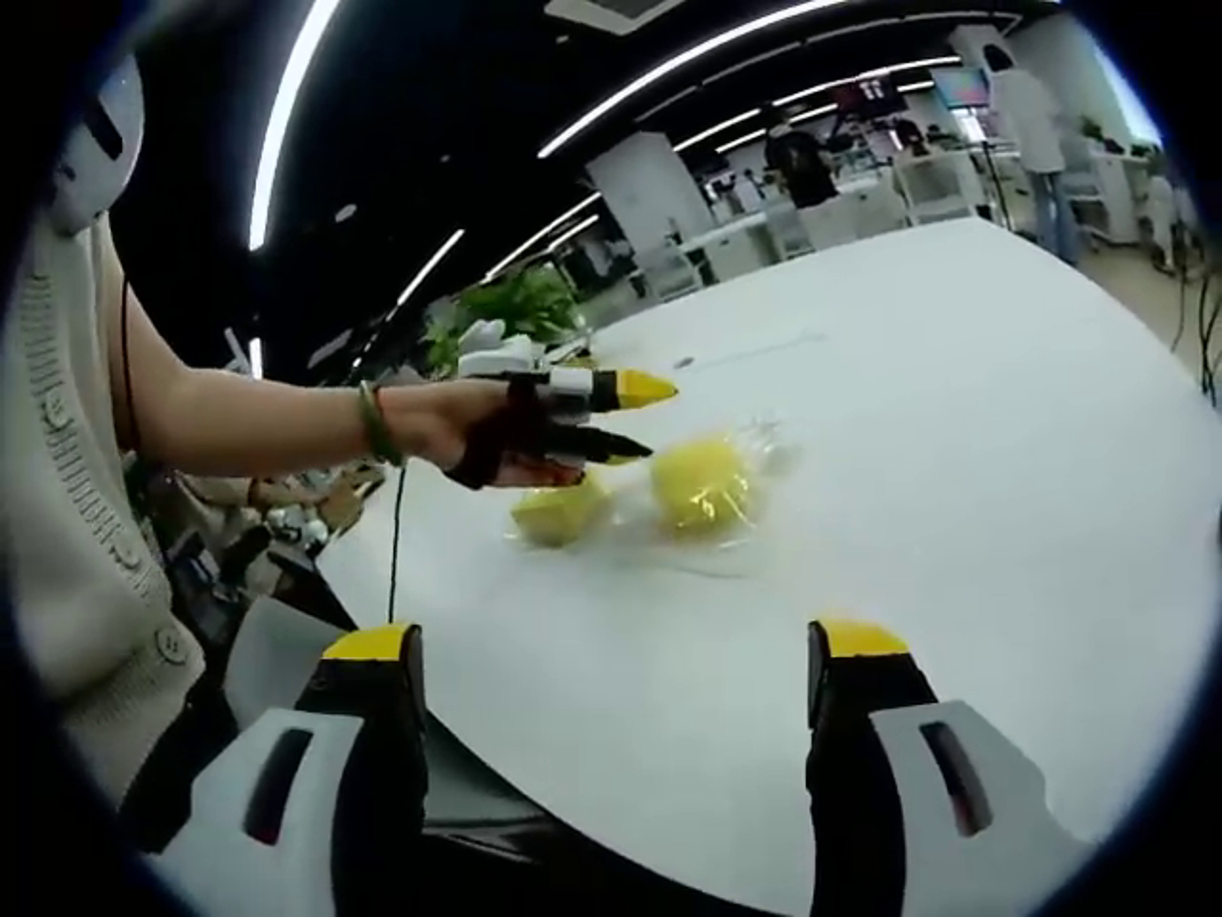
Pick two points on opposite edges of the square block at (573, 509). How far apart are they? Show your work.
Real size ≈ 10.4 cm
Edges: (518, 530), (606, 497)
Size in the image = √((606 − 518)² + (530 − 497)²) = 94 px
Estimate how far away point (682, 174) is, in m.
4.629
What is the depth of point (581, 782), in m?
0.174
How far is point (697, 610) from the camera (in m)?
0.249
